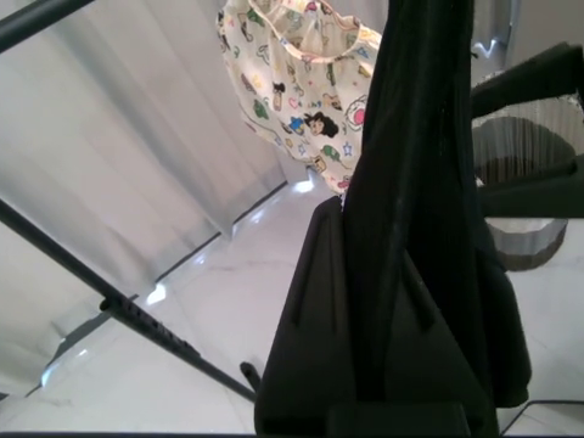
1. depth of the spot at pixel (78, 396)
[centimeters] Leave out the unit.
148.3
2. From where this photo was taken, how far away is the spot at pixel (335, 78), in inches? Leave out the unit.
23.5
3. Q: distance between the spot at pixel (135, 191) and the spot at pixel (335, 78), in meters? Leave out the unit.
1.100
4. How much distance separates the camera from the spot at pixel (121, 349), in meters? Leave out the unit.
1.555
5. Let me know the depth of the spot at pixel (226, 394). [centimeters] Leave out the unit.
128.4
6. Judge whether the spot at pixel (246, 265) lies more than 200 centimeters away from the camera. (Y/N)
N
